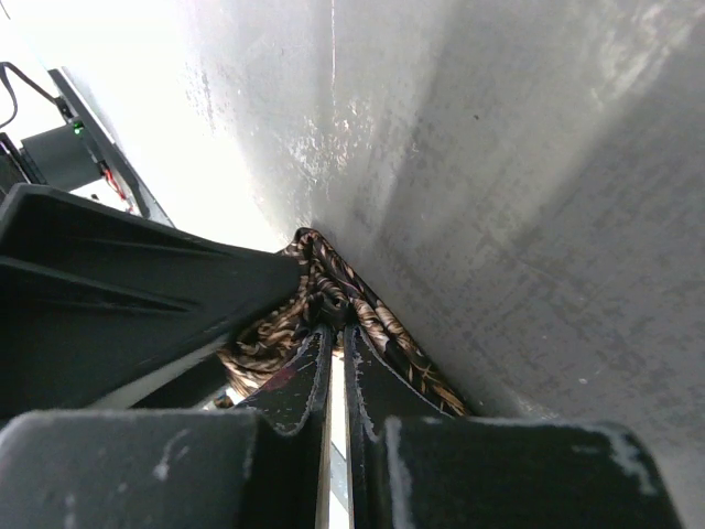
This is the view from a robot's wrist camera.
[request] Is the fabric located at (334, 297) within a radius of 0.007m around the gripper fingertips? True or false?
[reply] false
